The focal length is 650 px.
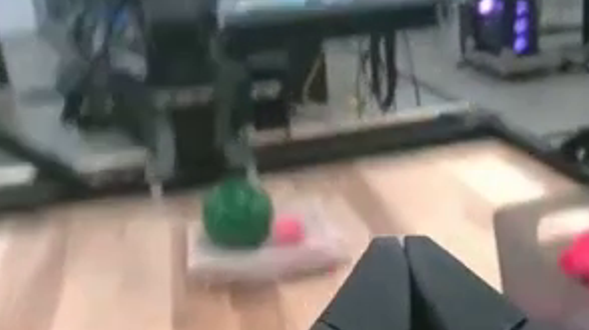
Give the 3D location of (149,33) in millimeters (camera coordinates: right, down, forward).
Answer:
(-122, -112, 554)

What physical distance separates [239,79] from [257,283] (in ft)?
0.563

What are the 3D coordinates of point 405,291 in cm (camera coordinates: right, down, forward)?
(1.4, 1.6, 8.3)

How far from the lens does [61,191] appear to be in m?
0.750

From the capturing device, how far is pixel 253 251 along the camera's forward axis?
537 millimetres

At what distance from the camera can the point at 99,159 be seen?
808 millimetres

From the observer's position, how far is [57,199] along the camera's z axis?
747 millimetres

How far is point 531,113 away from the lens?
343.1cm

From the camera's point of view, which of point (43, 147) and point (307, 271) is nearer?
point (307, 271)

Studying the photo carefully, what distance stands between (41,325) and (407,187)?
0.371 metres

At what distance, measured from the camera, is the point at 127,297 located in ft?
1.731

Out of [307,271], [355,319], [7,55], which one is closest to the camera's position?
[355,319]

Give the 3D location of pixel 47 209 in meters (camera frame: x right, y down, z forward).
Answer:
(-0.271, 0.048, 0.732)

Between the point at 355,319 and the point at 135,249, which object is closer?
the point at 355,319

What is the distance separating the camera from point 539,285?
1.178ft

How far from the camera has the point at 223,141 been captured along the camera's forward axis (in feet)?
1.746

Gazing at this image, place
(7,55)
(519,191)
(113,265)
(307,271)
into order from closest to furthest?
(307,271) → (113,265) → (519,191) → (7,55)

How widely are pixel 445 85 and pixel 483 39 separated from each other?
45.8 centimetres

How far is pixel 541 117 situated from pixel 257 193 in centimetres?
309.9

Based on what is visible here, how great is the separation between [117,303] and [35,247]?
0.168 m

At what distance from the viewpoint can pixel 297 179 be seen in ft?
2.424

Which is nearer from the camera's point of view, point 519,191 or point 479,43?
point 519,191

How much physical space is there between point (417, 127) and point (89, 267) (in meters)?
0.443
